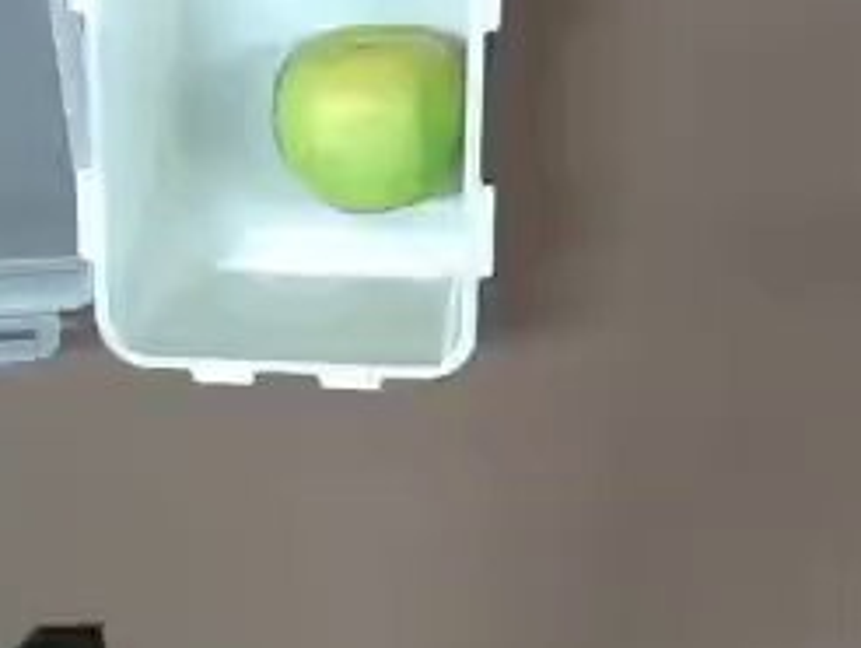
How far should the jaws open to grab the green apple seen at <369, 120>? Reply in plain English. That'd be about 73 millimeters.
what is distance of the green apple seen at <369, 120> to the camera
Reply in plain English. Depth: 511 millimeters.
